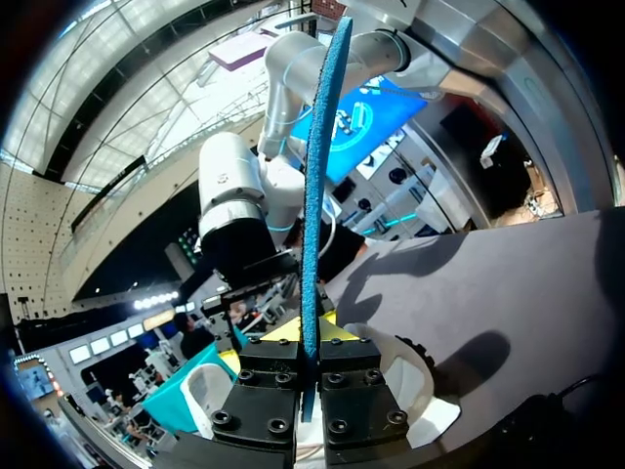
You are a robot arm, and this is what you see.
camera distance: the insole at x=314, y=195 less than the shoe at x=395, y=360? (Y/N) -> Y
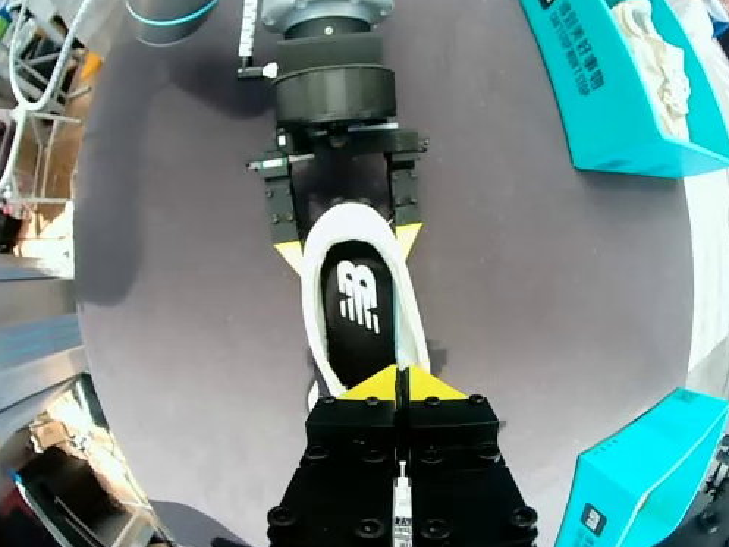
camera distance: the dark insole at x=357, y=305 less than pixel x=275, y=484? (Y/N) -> Y
